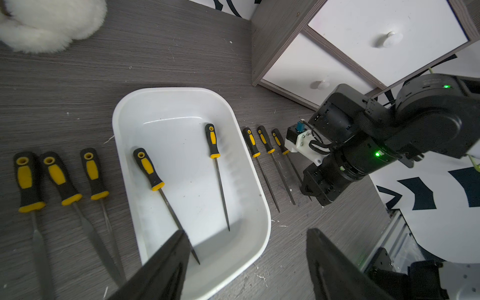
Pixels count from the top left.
sideways move needed to align with the thin blade seen at (215, 158)? [mm] -> left 51
How far should the end effector advance along its axis to be level with the thin blade seen at (215, 158)? [mm] -> 195
